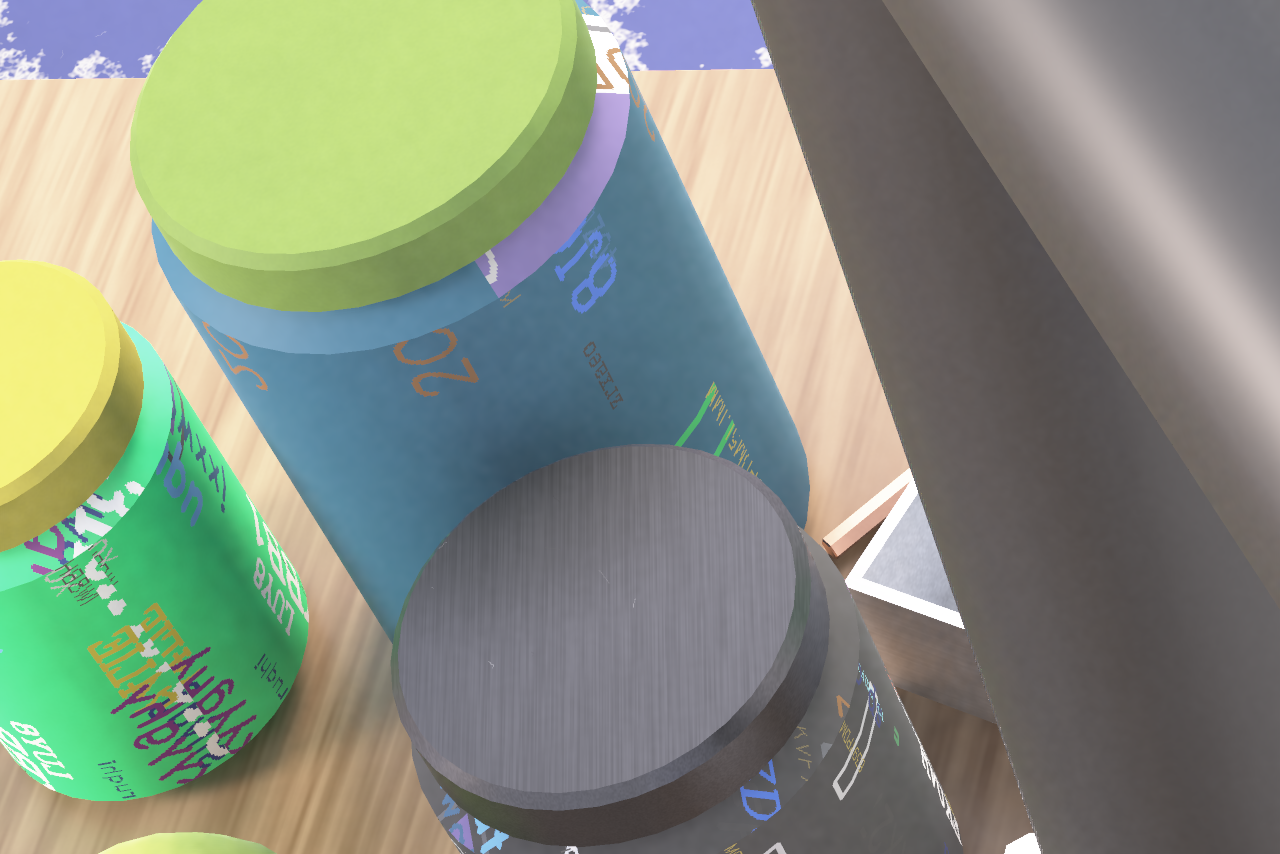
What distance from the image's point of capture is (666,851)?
26.85 inches

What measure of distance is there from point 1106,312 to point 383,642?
1.534ft

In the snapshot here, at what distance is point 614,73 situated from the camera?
0.732 meters

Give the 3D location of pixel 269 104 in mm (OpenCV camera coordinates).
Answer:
(-63, -55, 727)

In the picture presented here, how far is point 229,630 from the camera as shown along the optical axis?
2.628 feet

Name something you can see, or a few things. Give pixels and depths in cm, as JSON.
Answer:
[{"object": "jar", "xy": [654, 675], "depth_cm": 68.2}]

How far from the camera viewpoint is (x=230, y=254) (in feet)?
2.326

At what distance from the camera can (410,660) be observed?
69.9 centimetres

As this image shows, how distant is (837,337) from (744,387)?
0.223 feet

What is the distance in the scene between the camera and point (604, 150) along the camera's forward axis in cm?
72.1

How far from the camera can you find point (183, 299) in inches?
28.86

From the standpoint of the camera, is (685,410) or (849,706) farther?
(685,410)

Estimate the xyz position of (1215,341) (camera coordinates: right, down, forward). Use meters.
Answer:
(0.048, -0.007, 0.357)

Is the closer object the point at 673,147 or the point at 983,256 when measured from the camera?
the point at 983,256

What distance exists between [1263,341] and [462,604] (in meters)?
0.361

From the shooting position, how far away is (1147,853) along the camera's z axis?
0.534 meters

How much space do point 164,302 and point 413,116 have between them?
203 millimetres

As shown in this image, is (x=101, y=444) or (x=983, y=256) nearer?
(x=983, y=256)
